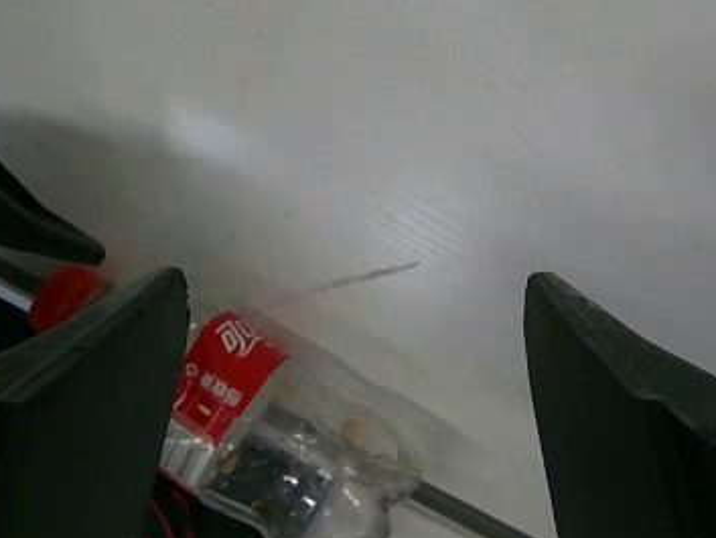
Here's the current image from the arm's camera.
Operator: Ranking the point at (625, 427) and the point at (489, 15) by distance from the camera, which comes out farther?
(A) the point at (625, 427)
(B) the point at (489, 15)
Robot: B
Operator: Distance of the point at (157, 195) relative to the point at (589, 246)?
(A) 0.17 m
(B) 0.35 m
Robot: A
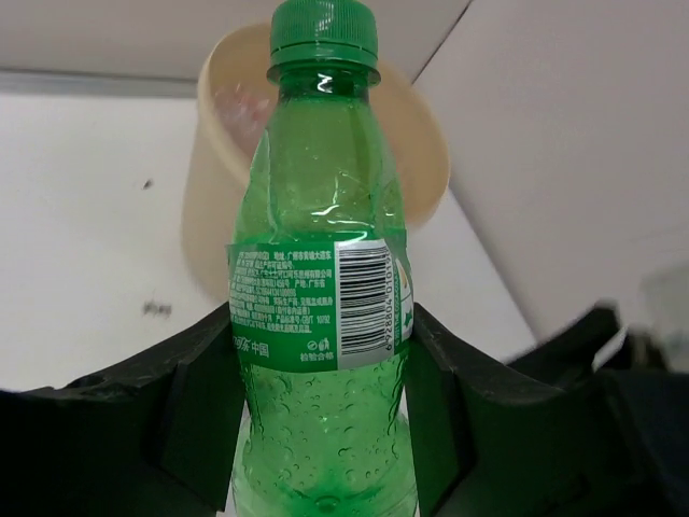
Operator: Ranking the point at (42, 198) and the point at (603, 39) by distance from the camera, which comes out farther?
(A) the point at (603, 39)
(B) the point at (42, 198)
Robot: A
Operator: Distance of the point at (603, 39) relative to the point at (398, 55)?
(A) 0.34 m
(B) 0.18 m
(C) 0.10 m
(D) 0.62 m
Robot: A
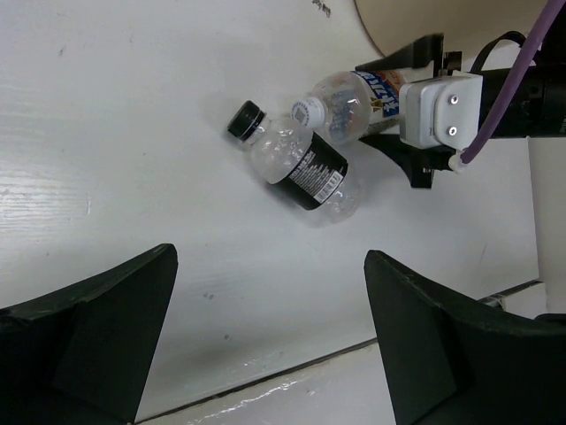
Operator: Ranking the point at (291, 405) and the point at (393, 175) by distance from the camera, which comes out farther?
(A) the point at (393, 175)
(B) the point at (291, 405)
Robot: A
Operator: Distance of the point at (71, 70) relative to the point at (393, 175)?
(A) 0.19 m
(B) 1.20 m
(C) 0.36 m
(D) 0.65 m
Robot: C
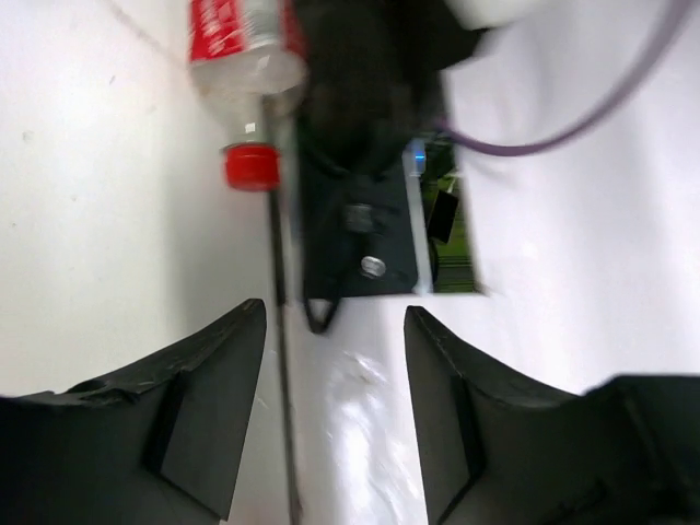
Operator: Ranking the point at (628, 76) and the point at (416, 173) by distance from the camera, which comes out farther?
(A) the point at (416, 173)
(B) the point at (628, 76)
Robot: B
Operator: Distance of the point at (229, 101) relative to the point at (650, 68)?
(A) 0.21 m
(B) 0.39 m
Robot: B
